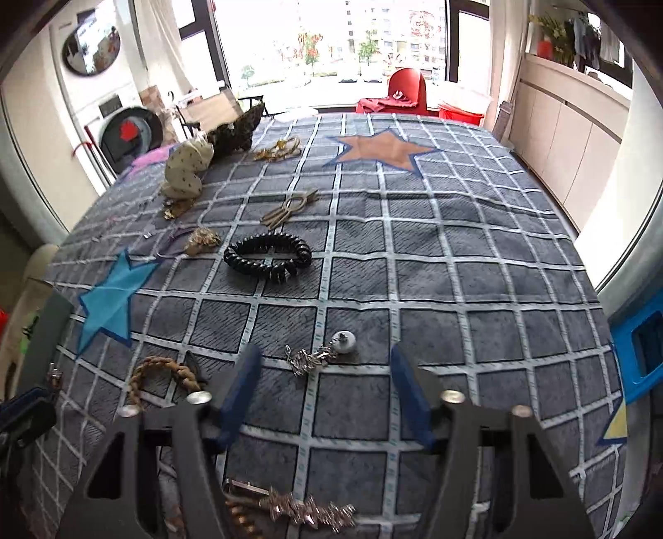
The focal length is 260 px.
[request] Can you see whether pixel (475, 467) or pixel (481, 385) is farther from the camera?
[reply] pixel (481, 385)
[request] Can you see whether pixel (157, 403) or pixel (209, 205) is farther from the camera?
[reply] pixel (209, 205)
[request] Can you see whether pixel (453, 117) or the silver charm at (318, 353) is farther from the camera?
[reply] pixel (453, 117)
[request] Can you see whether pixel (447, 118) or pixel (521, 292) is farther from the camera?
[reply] pixel (447, 118)
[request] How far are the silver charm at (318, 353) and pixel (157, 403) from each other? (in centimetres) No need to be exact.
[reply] 11
